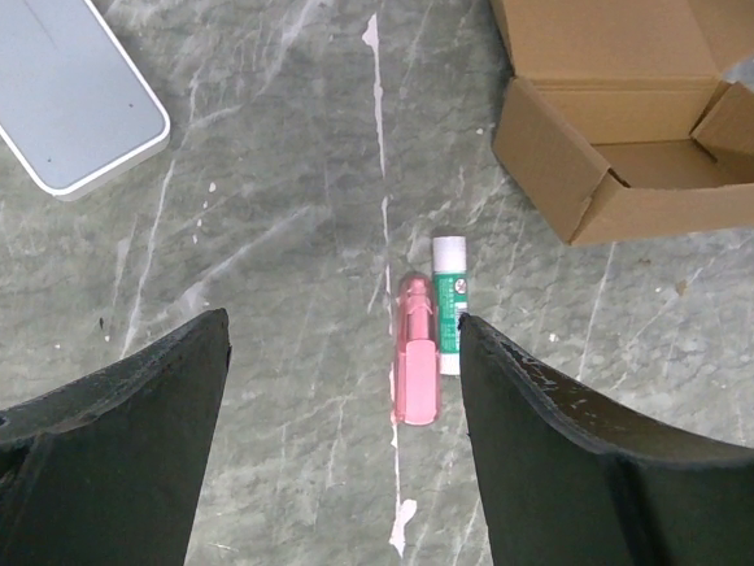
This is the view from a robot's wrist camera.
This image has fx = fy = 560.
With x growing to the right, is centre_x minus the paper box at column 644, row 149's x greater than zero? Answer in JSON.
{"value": "no"}
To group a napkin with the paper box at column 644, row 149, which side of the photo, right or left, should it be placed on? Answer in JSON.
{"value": "right"}
